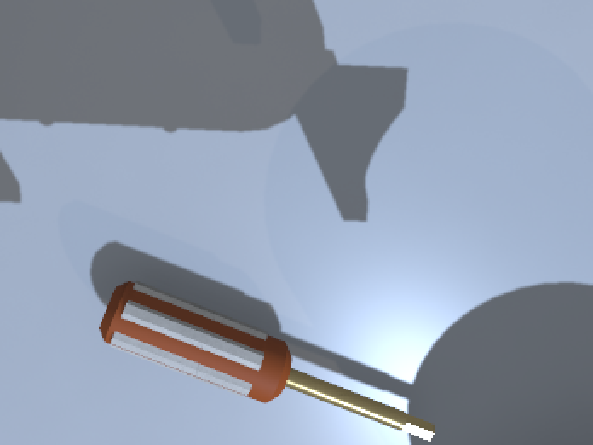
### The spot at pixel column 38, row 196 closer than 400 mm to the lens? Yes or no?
Yes.

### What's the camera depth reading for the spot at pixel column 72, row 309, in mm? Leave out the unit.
198

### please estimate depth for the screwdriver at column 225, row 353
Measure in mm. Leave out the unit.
185

